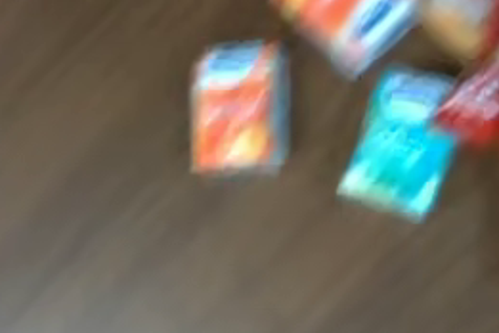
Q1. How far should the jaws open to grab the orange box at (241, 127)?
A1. ~6.0 centimeters

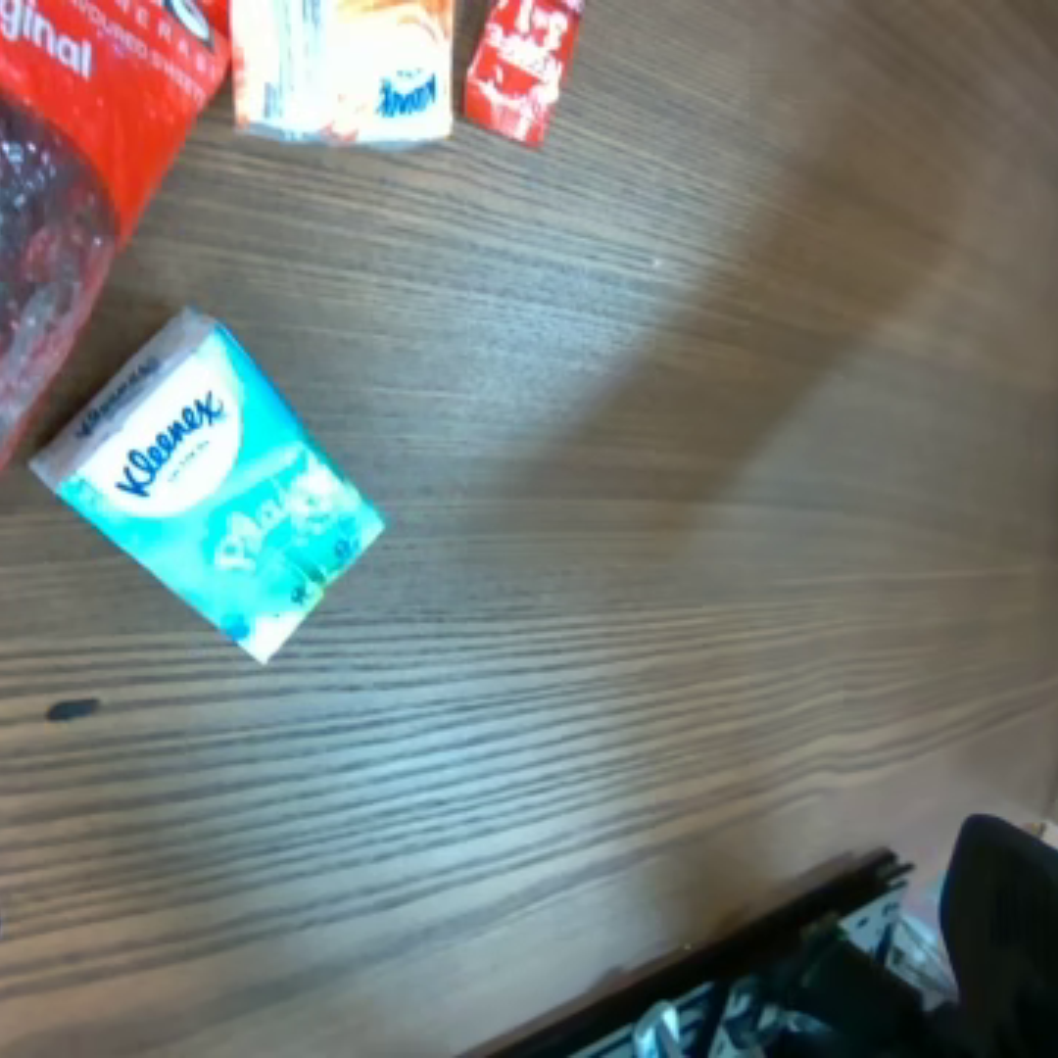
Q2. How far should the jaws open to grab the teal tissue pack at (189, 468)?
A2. ~4.9 centimeters

